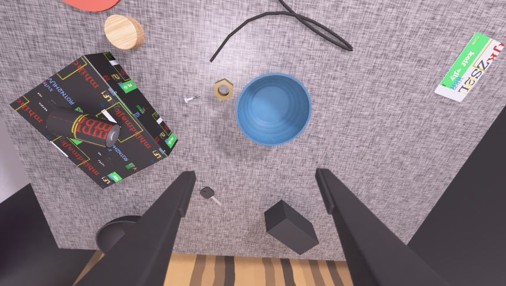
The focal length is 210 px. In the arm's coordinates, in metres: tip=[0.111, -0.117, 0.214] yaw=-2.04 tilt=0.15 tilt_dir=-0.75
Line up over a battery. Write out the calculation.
Battery: at (83, 127)
Spot straight below the gripper: (247, 91)
Gap right in the picture ≈ -0.188 m
Gap up in the picture ≈ -0.019 m
Picture right, in the arm's axes = (cos(yaw), sin(yaw)) = (cos(-2.04), sin(-2.04)) = (-0.452, -0.892)
Picture up, in the arm's axes = (-sin(yaw), cos(yaw)) = (0.892, -0.452)
Move = gap right · picture right + gap up · picture up = -0.188 · (-0.452, -0.892) + (-0.019) · (0.892, -0.452) = (0.068, 0.176) m
New position = tip + move = (0.111, -0.117) + (0.068, 0.176) = (0.179, 0.059) m
Distance to move = √(0.068² + 0.176²) = 0.189 m
Already lined up (within 0.02 m)? 0.189 ≥ 0.02, so no
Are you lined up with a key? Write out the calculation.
Key: at (209, 194)
Spot straight below the gripper: (247, 91)
Gap right in the picture ≈ -0.079 m
Gap up in the picture ≈ -0.193 m
Picture right, in the arm's axes = (cos(yaw), sin(yaw)) = (cos(-2.04), sin(-2.04)) = (-0.452, -0.892)
Picture up, in the arm's axes = (-sin(yaw), cos(yaw)) = (0.892, -0.452)
Move = gap right · picture right + gap up · picture up = -0.079 · (-0.452, -0.892) + (-0.193) · (0.892, -0.452) = (-0.136, 0.158) m
New position = tip + move = (0.111, -0.117) + (-0.136, 0.158) = (-0.025, 0.041) m
Distance to move = √((-0.136)² + 0.158²) = 0.208 m
Lined up (within 0.02 m)? 0.208 ≥ 0.02, so no
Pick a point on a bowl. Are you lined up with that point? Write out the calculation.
Bowl: at (273, 109)
Spot straight below the gripper: (247, 91)
Gap right in the picture ≈ 0.038 m
Gap up in the picture ≈ -0.032 m
Picture right, in the arm's axes = (cos(yaw), sin(yaw)) = (cos(-2.04), sin(-2.04)) = (-0.452, -0.892)
Picture up, in the arm's axes = (-sin(yaw), cos(yaw)) = (0.892, -0.452)
Move = gap right · picture right + gap up · picture up = 0.038 · (-0.452, -0.892) + (-0.032) · (0.892, -0.452) = (-0.046, -0.019) m
New position = tip + move = (0.111, -0.117) + (-0.046, -0.019) = (0.065, -0.136) m
Distance to move = √((-0.046)² + (-0.019)²) = 0.050 m
Lined up (within 0.02 m)? 0.050 ≥ 0.02, so no
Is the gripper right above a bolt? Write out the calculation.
Bolt: at (191, 98)
Spot straight below the gripper: (247, 91)
Gap right in the picture ≈ -0.082 m
Gap up in the picture ≈ -0.011 m
Picture right, in the arm's axes = (cos(yaw), sin(yaw)) = (cos(-2.04), sin(-2.04)) = (-0.452, -0.892)
Picture up, in the arm's axes = (-sin(yaw), cos(yaw)) = (0.892, -0.452)
Move = gap right · picture right + gap up · picture up = -0.082 · (-0.452, -0.892) + (-0.011) · (0.892, -0.452) = (0.027, 0.078) m
New position = tip + move = (0.111, -0.117) + (0.027, 0.078) = (0.138, -0.039) m
Distance to move = √(0.027² + 0.078²) = 0.083 m
Lined up (within 0.02 m)? 0.083 ≥ 0.02, so no
